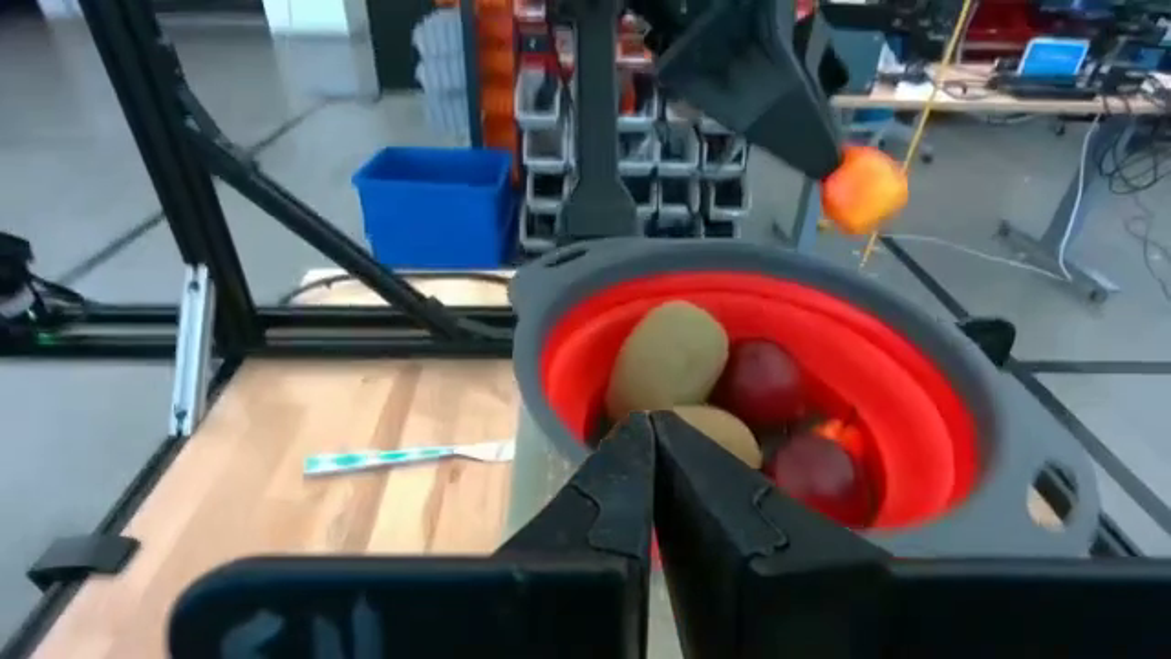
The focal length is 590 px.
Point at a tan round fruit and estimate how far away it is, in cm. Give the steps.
Pixel: (672, 356)
Opposite edges: (622, 346), (710, 390)
Size in the image = sqrt((710 - 622)**2 + (390 - 346)**2) = 98 px
True size ~ 4.8 cm
Distance from the camera = focal length * true size / size in the image = 590 * 4.8 / 98 = 28.9 cm
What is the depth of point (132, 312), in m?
0.63
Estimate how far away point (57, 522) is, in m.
1.40
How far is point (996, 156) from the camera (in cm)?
384.6
